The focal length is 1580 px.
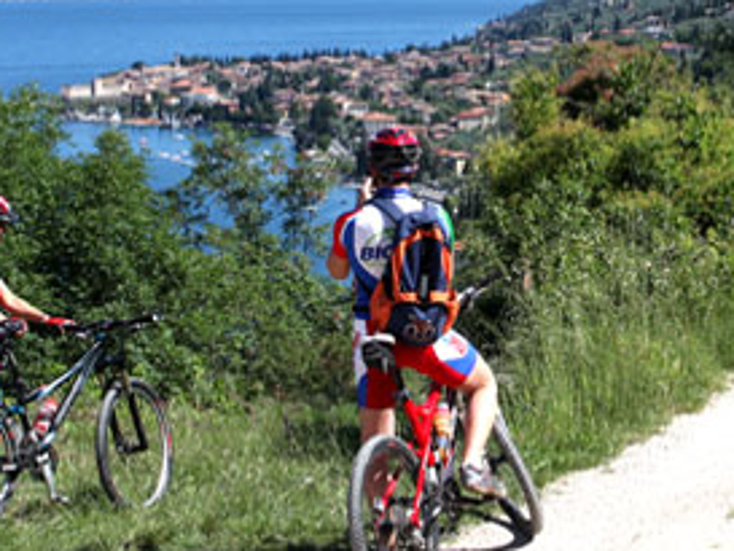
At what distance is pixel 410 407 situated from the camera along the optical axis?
5.97 metres

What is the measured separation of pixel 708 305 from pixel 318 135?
92.3 feet

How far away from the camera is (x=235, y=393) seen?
1322cm

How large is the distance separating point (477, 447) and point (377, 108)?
43170 millimetres

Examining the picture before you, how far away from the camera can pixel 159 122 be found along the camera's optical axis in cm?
4516

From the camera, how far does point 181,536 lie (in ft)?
23.0

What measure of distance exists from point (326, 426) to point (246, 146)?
58.1 feet

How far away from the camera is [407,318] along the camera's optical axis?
5.79m

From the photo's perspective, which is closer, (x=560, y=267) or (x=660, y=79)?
(x=560, y=267)

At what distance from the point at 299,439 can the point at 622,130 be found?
5.26 meters

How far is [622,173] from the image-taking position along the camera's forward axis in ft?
41.5

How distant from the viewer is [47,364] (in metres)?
15.8

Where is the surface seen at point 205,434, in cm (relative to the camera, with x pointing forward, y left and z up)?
(946, 94, -93)

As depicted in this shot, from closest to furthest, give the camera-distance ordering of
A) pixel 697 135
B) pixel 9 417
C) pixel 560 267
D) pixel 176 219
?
pixel 9 417, pixel 560 267, pixel 697 135, pixel 176 219

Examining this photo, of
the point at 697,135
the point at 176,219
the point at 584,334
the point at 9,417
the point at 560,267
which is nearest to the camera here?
the point at 9,417

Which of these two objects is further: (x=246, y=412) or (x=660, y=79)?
(x=660, y=79)

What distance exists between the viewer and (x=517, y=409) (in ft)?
28.2

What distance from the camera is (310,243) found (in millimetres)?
25800

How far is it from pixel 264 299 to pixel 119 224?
3.43 meters

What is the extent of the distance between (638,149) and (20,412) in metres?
6.33

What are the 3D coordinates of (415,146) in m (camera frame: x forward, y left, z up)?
(6.00, -0.18, 0.49)

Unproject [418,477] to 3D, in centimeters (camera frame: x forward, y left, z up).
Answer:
(585, -19, -74)
